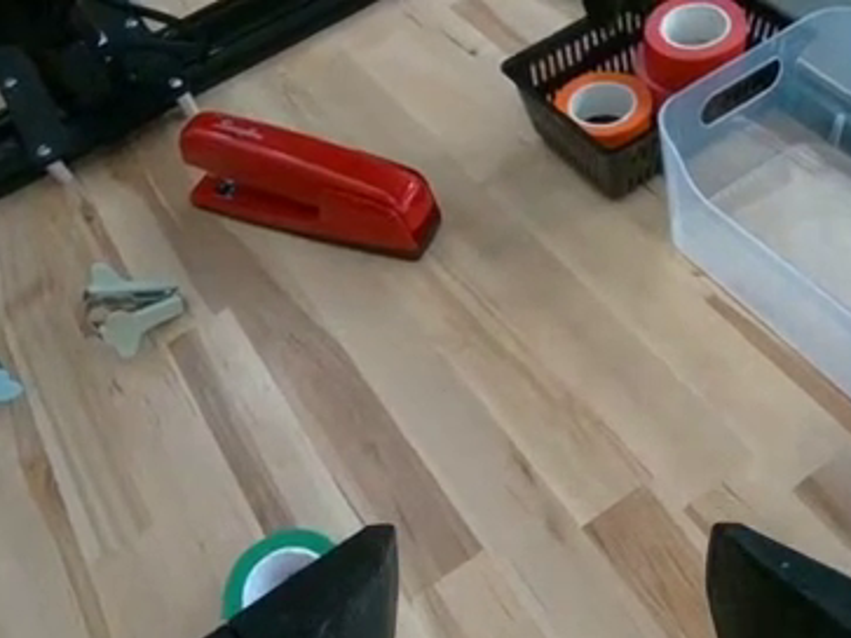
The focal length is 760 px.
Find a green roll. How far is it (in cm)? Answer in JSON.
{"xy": [287, 550], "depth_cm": 35.9}
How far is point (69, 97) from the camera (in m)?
0.554
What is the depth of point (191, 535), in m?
0.400
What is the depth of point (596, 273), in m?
0.446
